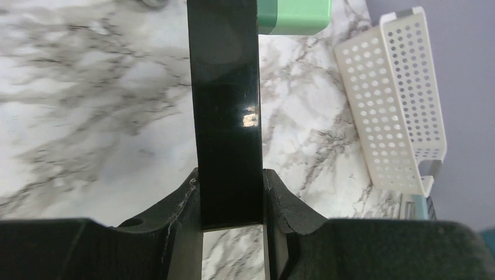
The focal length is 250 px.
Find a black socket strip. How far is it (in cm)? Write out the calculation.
Pixel: (225, 116)
Opposite edges: (194, 115), (260, 113)
Span in pixels = √((260 - 194)² + (115 - 113)²) = 66 px
Physical span ≈ 3.1 cm
Depth = focal length × physical span / span in pixels = 250 × 3.1 / 66 = 11.7 cm
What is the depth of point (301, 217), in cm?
7.8
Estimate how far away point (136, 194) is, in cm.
20.5
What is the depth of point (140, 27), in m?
0.215
